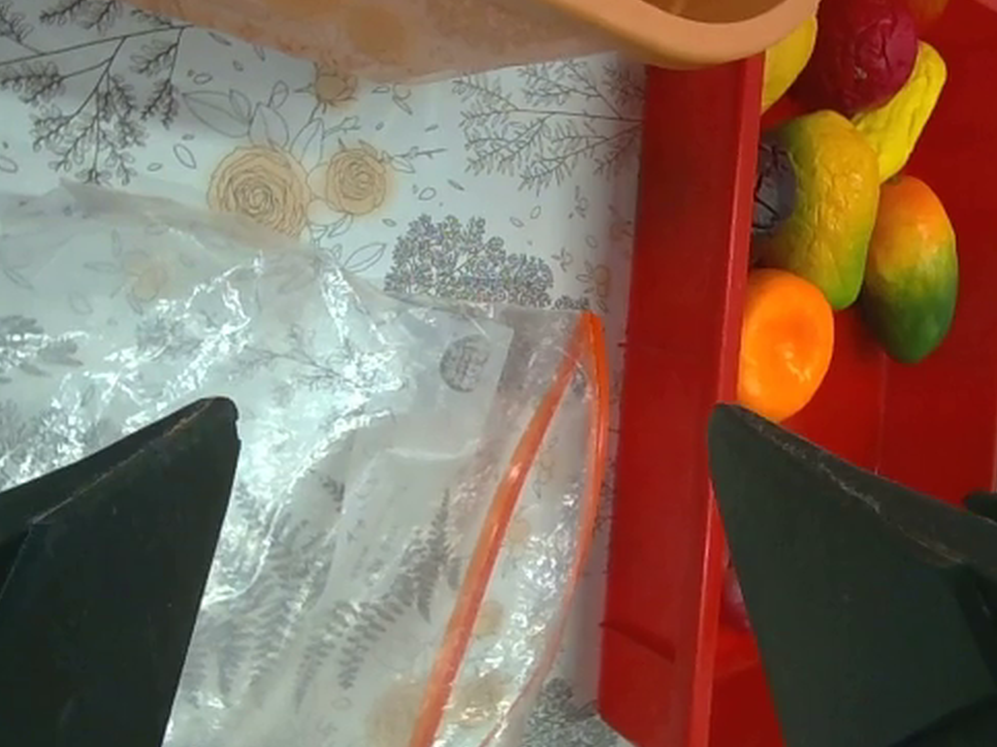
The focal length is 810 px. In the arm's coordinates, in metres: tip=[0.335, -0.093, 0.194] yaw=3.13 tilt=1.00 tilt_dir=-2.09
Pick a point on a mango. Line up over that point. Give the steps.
Mango: pixel (909, 298)
Going straight down, the gripper lands at: (177, 355)
Error right in the picture ≈ 0.416 m
Error up in the picture ≈ 0.018 m
Picture right, in the arm's axes = (cos(yaw), sin(yaw)) = (cos(3.13), sin(3.13)) = (-1.000, 0.012)
Picture up, in the arm's axes = (-sin(yaw), cos(yaw)) = (-0.012, -1.000)
Move = error right × picture right + error up × picture up = 0.416 × (-1.000, 0.012) + 0.018 × (-0.012, -1.000) = (-0.416, -0.013) m
New position = tip + move = (0.335, -0.093) + (-0.416, -0.013) = (-0.081, -0.106) m
Length of the move = √((-0.416)² + (-0.013)²) = 0.416 m
Lined up to begin with (within 0.02 m)? 0.416 ≥ 0.02, so no
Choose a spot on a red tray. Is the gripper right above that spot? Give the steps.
Red tray: pixel (684, 688)
Going straight down, the gripper lands at: (177, 355)
Error right in the picture ≈ 0.197 m
Error up in the picture ≈ -0.155 m
Picture right, in the arm's axes = (cos(yaw), sin(yaw)) = (cos(3.13), sin(3.13)) = (-1.000, 0.012)
Picture up, in the arm's axes = (-sin(yaw), cos(yaw)) = (-0.012, -1.000)
Move = error right × picture right + error up × picture up = 0.197 × (-1.000, 0.012) + (-0.155) × (-0.012, -1.000) = (-0.195, 0.157) m
New position = tip + move = (0.335, -0.093) + (-0.195, 0.157) = (0.140, 0.064) m
Length of the move = √((-0.195)² + 0.157²) = 0.250 m
Lined up (within 0.02 m)? 0.250 ≥ 0.02, so no
